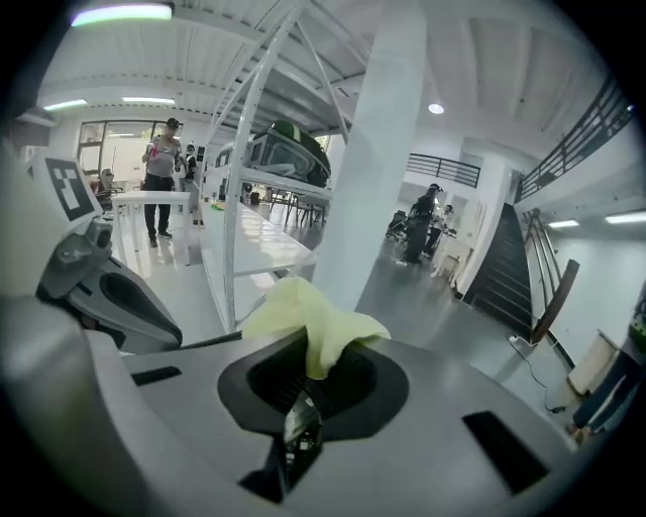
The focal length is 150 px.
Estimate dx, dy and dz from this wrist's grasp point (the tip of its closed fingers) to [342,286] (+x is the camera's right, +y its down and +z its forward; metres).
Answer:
(0.119, 0.125, 0.667)

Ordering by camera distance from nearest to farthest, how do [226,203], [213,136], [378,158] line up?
[226,203], [378,158], [213,136]

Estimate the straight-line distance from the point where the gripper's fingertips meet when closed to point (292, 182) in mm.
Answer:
591

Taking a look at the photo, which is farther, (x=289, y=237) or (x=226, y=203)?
(x=289, y=237)

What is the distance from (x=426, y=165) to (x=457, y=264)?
446.8 cm

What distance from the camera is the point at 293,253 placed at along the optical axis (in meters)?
0.931

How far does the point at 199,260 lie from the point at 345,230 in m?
1.777

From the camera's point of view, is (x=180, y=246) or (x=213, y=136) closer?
(x=213, y=136)

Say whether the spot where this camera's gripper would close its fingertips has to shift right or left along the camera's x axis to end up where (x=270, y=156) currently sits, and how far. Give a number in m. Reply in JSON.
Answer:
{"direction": "left", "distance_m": 0.194}

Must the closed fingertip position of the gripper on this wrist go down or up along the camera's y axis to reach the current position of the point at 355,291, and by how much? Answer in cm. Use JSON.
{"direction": "down", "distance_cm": 17.5}

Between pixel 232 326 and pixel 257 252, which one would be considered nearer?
pixel 232 326

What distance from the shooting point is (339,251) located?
0.707 meters

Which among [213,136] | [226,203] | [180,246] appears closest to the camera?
[226,203]

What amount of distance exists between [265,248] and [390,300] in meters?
1.453

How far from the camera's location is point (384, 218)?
0.720m

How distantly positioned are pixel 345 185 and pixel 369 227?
0.742 ft

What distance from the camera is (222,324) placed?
0.922 meters

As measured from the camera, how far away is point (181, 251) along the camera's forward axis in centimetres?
154.3

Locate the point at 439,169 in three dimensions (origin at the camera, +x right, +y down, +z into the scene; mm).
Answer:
(4232, -2965, 4214)

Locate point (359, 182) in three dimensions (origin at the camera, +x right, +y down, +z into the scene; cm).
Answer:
(16.6, -29.9, 60.7)

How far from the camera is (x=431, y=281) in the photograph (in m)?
2.181

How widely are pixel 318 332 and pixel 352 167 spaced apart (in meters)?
0.685

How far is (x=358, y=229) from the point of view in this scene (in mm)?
671

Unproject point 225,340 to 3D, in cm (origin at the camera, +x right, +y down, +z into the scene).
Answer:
(-21.6, 20.1, 28.2)

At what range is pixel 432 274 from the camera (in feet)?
7.741

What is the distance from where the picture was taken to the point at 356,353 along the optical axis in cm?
6.9

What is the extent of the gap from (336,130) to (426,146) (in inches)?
240.61
